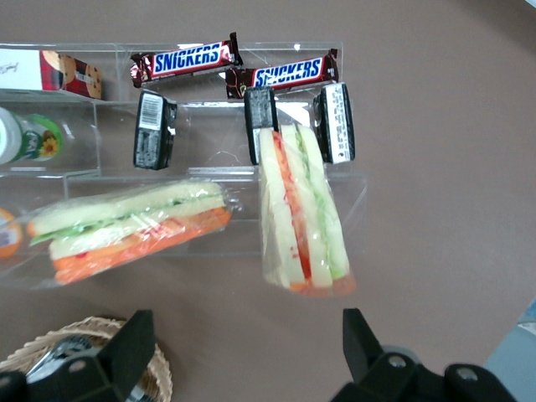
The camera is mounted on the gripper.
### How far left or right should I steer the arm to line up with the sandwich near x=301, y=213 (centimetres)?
3.1 cm right.

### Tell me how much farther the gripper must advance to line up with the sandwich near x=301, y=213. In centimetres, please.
8.5 cm.

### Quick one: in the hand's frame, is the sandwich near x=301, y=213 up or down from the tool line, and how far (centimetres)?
3.4 cm up.

